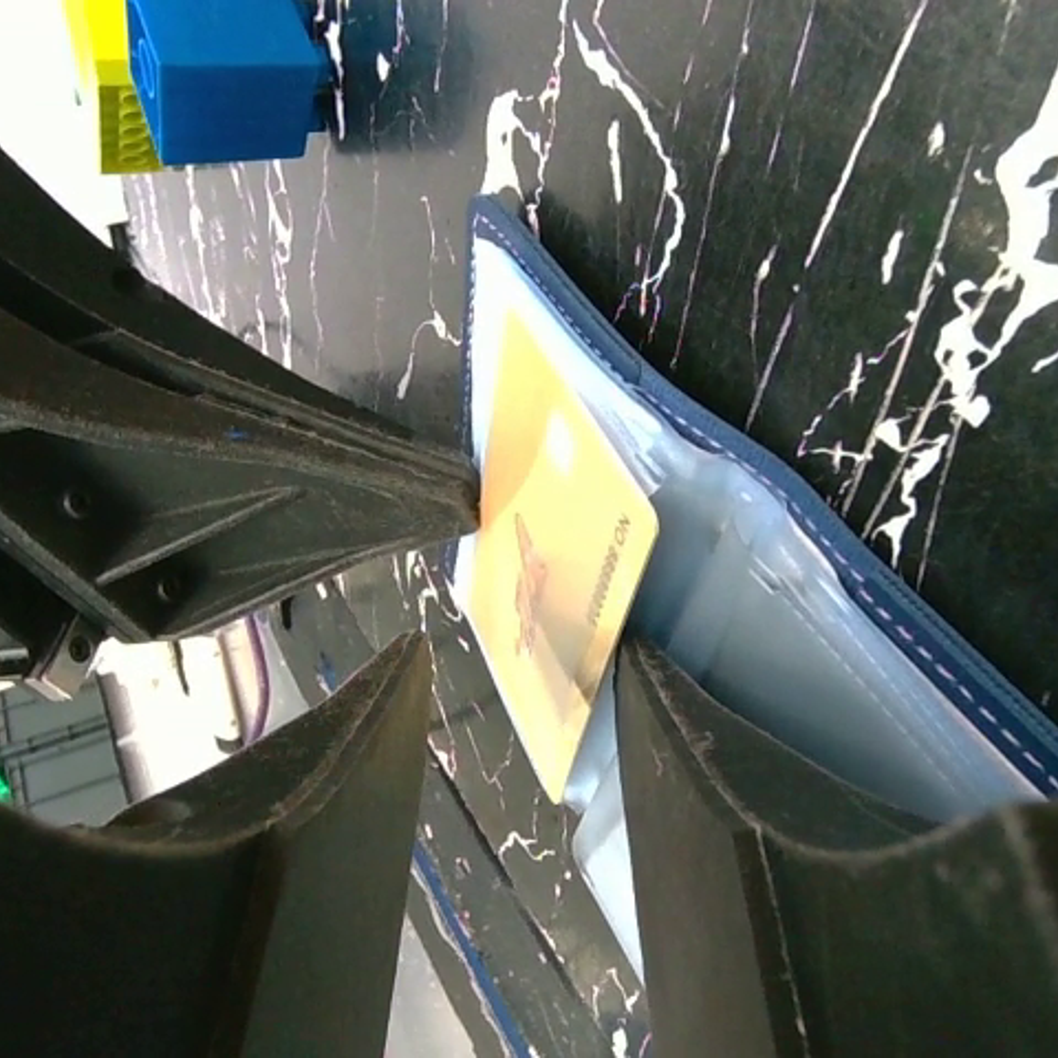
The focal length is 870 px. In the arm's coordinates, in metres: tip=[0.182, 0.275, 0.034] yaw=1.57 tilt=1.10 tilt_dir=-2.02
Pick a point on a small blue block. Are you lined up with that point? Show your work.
Small blue block: pixel (228, 71)
Where the gripper would land if lowered vertically: (576, 635)
Gap right in the image ≈ -0.127 m
Gap up in the image ≈ 0.092 m
Image right, in the arm's axes = (cos(yaw), sin(yaw)) = (cos(1.57), sin(1.57)) = (0.001, 1.000)
Image up, in the arm's axes = (-sin(yaw), cos(yaw)) = (-1.000, 0.001)
Move = gap right × image right + gap up × image up = -0.127 × (0.001, 1.000) + 0.092 × (-1.000, 0.001) = (-0.092, -0.127) m
Target = tip + move = (0.182, 0.275) + (-0.092, -0.127) = (0.090, 0.148) m
Distance to move = √((-0.092)² + (-0.127)²) = 0.157 m
Lined up (within 0.02 m)? 0.157 ≥ 0.02, so no
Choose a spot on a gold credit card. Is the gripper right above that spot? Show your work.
Gold credit card: pixel (565, 538)
Where the gripper would land if lowered vertically: (576, 635)
Gap right in the image ≈ -0.004 m
Gap up in the image ≈ 0.017 m
Image right, in the arm's axes = (cos(yaw), sin(yaw)) = (cos(1.57), sin(1.57)) = (0.001, 1.000)
Image up, in the arm's axes = (-sin(yaw), cos(yaw)) = (-1.000, 0.001)
Move = gap right × image right + gap up × image up = -0.004 × (0.001, 1.000) + 0.017 × (-1.000, 0.001) = (-0.017, -0.004) m
Target = tip + move = (0.182, 0.275) + (-0.017, -0.004) = (0.165, 0.271) m
Distance to move = √((-0.017)² + (-0.004)²) = 0.017 m
Lined up (within 0.02 m)? 0.017 < 0.02, so yes
